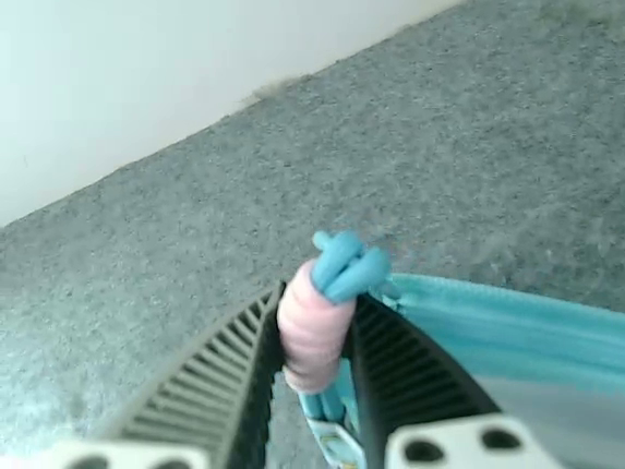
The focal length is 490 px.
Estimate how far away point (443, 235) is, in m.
0.32
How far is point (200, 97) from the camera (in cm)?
45.0
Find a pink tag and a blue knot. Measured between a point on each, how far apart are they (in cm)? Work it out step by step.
Pink tag: pixel (314, 336), depth ≈ 9.7 cm
Blue knot: pixel (346, 264), depth ≈ 9.5 cm
Difference across the image ≈ 1.6 cm
Depth difference = 9.7 − 9.5 = 0.2 cm
Total distance = √(difference across the image² + depth difference²) = √(1.6² + 0.2²) = 1.6 cm
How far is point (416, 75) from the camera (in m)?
0.43
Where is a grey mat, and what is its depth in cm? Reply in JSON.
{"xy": [491, 109], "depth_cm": 38.1}
